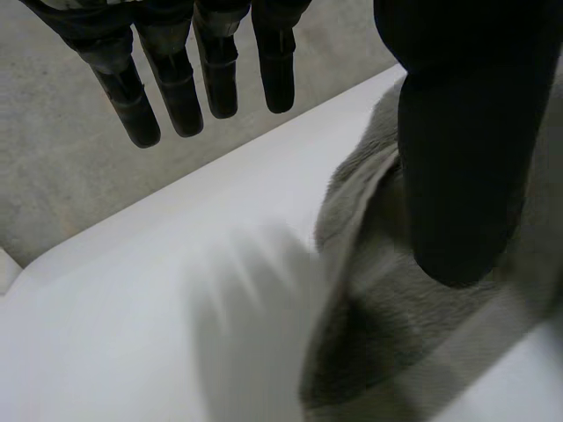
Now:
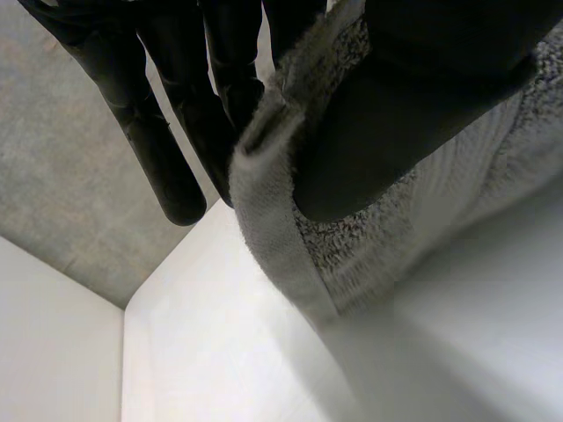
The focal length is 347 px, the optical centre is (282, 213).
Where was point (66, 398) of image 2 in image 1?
out of view
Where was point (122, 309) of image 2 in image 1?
[21, 267]
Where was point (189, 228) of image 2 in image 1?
[148, 191]
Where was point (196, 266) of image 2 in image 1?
[129, 245]
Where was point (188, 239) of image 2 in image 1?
[140, 205]
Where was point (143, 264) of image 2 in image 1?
[72, 217]
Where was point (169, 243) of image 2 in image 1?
[115, 202]
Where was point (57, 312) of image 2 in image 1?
out of view
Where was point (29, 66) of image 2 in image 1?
out of view
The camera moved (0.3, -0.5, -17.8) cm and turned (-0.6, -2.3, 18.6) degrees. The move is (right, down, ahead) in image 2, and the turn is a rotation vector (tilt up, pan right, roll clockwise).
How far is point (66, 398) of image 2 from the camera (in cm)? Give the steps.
Same point in image 1: out of view, so can't triangulate
Depth by eye ≈ 42.3 cm
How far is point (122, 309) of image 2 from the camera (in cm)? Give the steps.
Same point in image 1: (21, 267)
Lens distortion: small
Without the rotation = (21, 267) rotated by (0.6, 2.3, -18.6) degrees = (72, 338)
Shift in x = 72 - 122 = -50 px
Pixels from centre = 72 - 282 = -210 px
Depth = (focal length · move right - pixels from centre · move ahead) / shift = (347 · 0.3 - (-210) · (-17.8)) / (-50) = (104.1 - 3738) / (-50) = -3633.9 / (-50) = 72.7 cm
